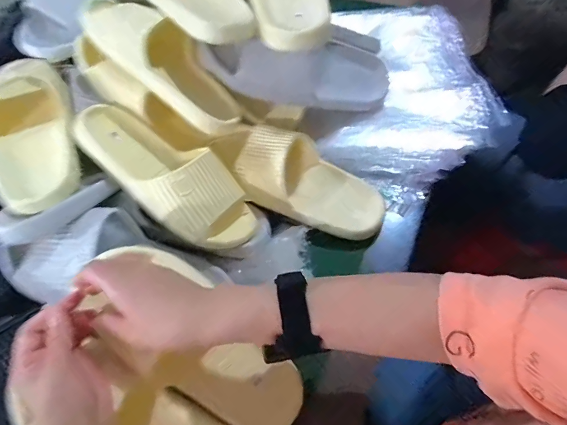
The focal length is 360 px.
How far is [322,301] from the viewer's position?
28.4cm

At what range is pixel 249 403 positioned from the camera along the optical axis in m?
0.373

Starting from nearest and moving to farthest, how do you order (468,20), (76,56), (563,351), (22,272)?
1. (563,351)
2. (22,272)
3. (76,56)
4. (468,20)

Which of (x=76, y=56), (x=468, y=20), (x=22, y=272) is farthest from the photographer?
(x=468, y=20)

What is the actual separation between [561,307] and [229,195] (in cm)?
35.5

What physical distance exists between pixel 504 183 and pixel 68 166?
57.7cm

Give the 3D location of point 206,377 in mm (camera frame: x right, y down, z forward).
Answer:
(-79, 169, 369)

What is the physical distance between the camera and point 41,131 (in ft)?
1.425

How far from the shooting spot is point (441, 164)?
0.504 m

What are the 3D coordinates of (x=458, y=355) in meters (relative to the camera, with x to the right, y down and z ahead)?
(0.125, 0.102, 0.257)

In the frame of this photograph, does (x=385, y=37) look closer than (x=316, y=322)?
No

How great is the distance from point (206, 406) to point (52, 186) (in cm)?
29.0

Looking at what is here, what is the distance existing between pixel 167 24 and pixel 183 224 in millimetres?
237

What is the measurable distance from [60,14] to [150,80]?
197mm

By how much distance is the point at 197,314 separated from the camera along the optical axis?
310 millimetres

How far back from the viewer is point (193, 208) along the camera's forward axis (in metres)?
0.424

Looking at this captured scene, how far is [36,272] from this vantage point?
1.330ft

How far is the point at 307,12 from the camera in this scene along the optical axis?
1.378 feet

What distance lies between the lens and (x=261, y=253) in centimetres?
46.5

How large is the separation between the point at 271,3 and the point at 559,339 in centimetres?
41.9

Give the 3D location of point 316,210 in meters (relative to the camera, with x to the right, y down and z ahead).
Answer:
(0.043, -0.002, 0.477)

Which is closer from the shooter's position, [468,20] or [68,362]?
[68,362]
